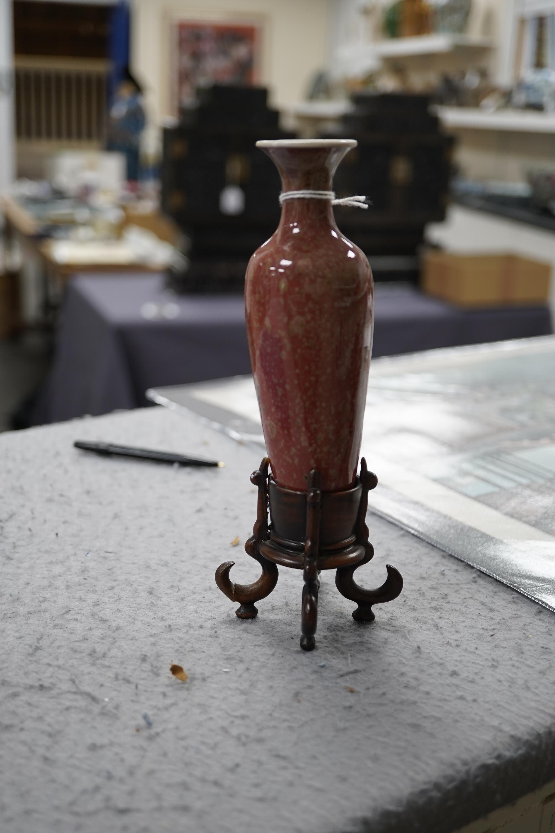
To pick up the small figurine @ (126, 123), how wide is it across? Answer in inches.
5in
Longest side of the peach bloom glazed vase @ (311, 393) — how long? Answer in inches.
12in
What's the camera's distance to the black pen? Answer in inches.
40in
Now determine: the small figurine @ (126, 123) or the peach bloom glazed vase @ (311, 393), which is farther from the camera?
The small figurine
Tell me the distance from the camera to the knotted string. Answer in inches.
29in
